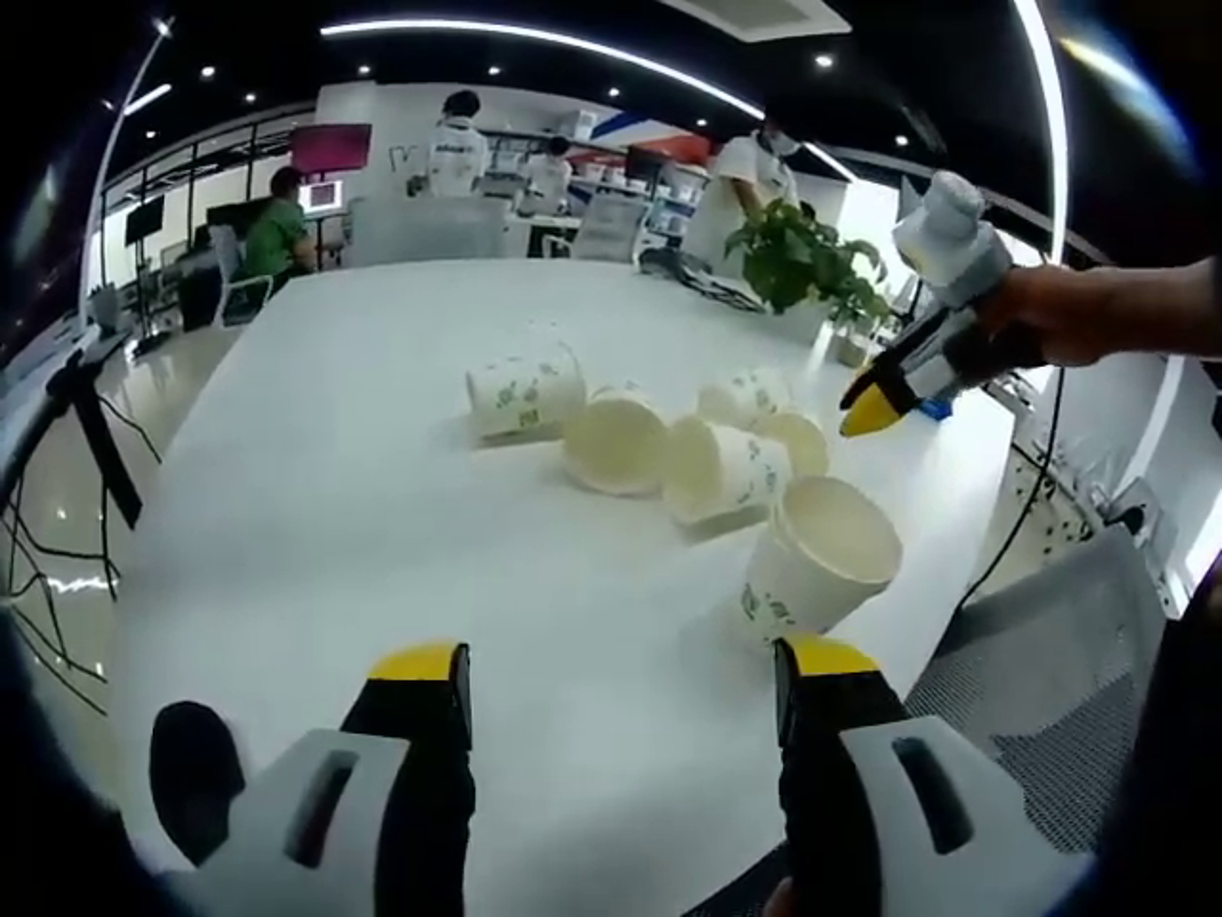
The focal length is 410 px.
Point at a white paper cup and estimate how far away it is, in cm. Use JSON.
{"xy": [718, 469], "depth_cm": 25.4}
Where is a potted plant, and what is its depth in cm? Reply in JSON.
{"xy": [795, 256], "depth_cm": 68.2}
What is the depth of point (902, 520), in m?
0.339
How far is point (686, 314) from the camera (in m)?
0.787
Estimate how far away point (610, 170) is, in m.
4.325
